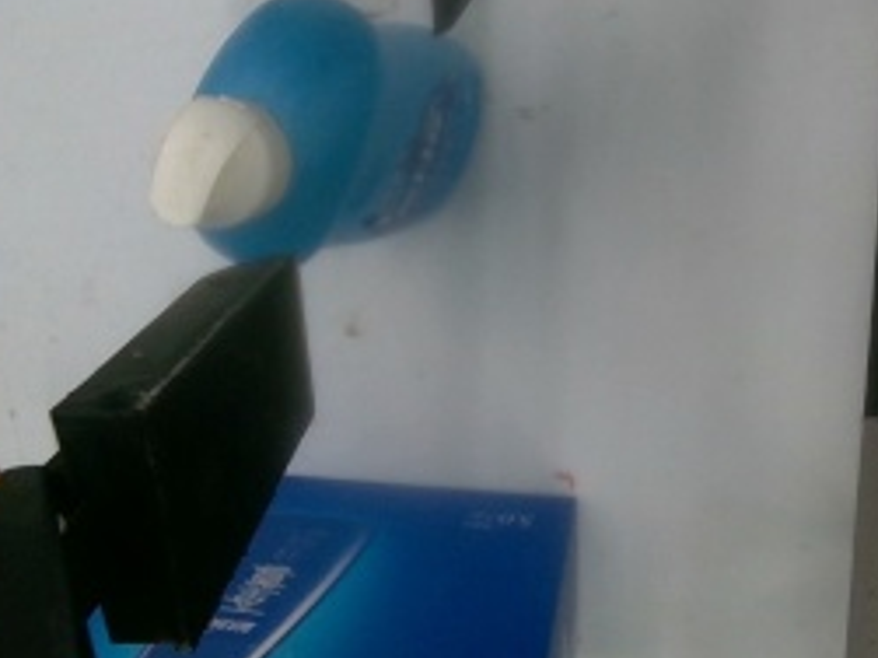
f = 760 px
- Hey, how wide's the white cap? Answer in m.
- 0.031 m
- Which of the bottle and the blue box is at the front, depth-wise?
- The bottle
